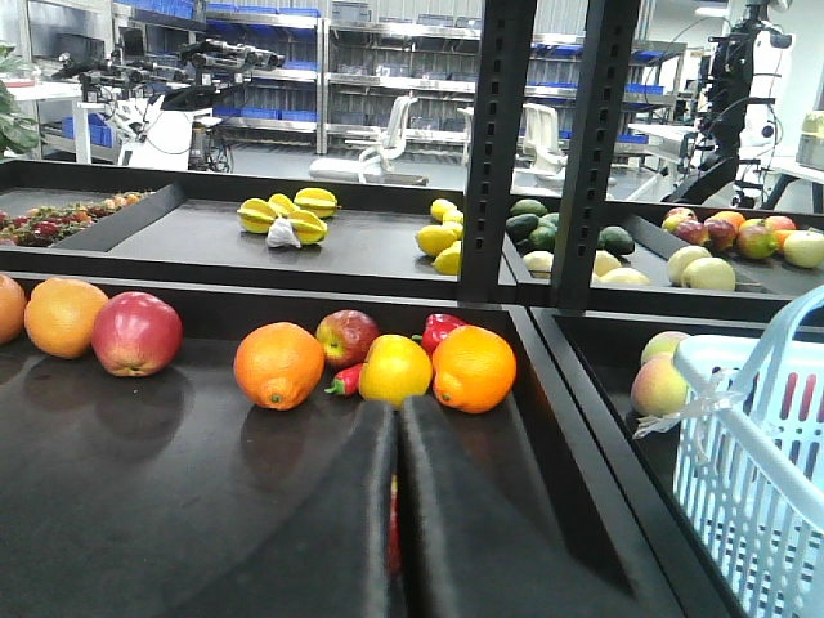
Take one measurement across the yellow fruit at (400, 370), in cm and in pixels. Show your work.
Actual size ~ 7.5 cm
Endpoints: (363, 362), (431, 378)
Size in the image = sqrt((431 - 363)**2 + (378 - 362)**2) = 70 px
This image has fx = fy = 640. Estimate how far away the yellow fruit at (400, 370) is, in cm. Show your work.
Depth = focal length * actual size / size in the image = 640 * 7.5 / 70 = 68.6 cm
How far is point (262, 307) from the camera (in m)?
0.835
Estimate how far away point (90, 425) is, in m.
0.639
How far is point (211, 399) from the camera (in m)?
0.705
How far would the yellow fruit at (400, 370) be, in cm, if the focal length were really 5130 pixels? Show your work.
Depth = focal length * actual size / size in the image = 5130 * 7.5 / 70 = 549.6 cm
